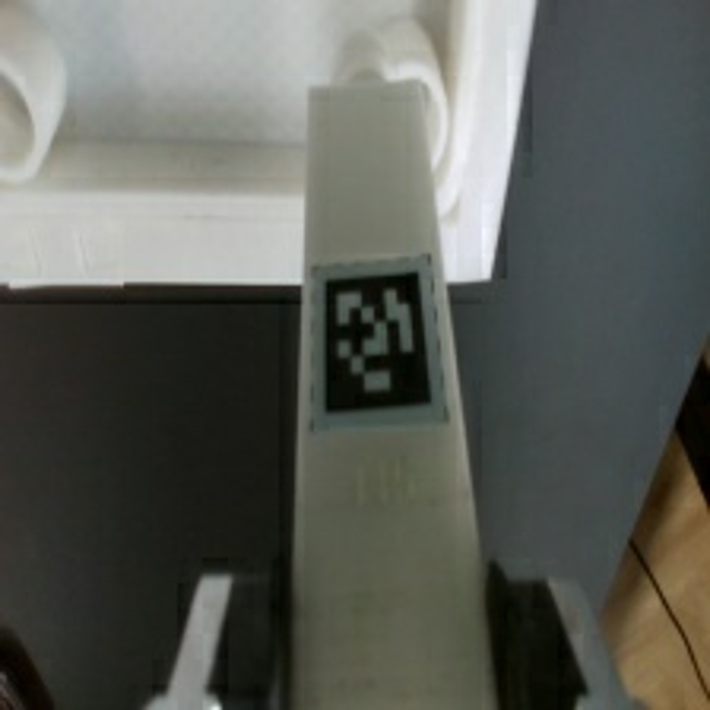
<question>which one closer to camera, the surface at <689, 239> or the surface at <115, 213>?</question>
<answer>The surface at <115, 213></answer>
<question>which is nearer, the surface at <277, 255> or the surface at <603, 194></question>
<answer>The surface at <277, 255></answer>
<question>Report the depth value at the surface at <11, 182>. Answer in inches.</question>
<answer>8.2 inches</answer>
<question>distance camera the surface at <217, 93>
Answer in inches.</question>
<answer>8.9 inches</answer>
<question>Checking: how far is the surface at <451, 194> from my camera right now? Answer in inches.</question>
<answer>8.8 inches</answer>
